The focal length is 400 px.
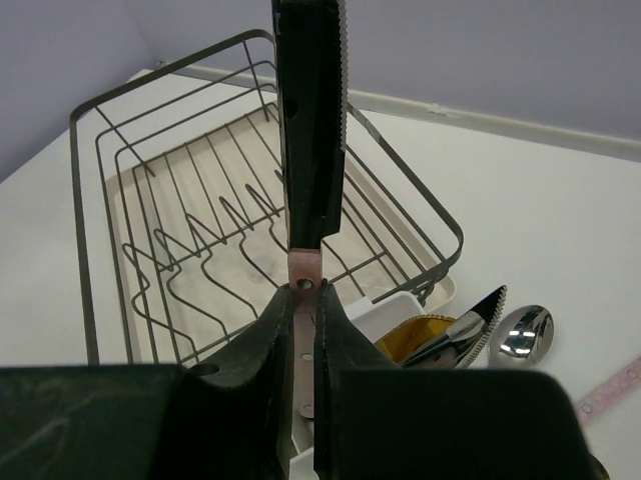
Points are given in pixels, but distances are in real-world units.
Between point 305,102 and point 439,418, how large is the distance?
3.67 inches

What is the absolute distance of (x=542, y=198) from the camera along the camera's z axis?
0.419 meters

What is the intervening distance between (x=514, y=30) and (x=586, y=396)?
1.221 ft

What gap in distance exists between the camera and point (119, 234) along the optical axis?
492 mm

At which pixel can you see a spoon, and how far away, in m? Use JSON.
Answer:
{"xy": [524, 332], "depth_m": 0.318}

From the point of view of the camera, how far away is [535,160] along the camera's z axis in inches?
17.76

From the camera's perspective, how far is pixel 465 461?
0.029 metres

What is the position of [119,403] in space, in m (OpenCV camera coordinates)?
(-0.017, 0.013, 0.032)

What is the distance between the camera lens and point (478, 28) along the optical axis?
445mm

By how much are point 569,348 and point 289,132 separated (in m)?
0.325

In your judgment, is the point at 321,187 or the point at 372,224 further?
the point at 372,224

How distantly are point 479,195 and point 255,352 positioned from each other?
0.407 metres

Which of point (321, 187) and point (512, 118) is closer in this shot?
point (321, 187)

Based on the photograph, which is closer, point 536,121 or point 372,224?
point 372,224

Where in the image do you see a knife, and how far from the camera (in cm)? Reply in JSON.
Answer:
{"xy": [310, 120], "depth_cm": 11.1}

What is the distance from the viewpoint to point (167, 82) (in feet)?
2.433

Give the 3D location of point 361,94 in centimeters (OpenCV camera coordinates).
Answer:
(5.9, -22.8, 60.6)

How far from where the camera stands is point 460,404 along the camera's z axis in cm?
3.2

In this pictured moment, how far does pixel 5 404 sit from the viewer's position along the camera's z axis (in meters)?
0.032
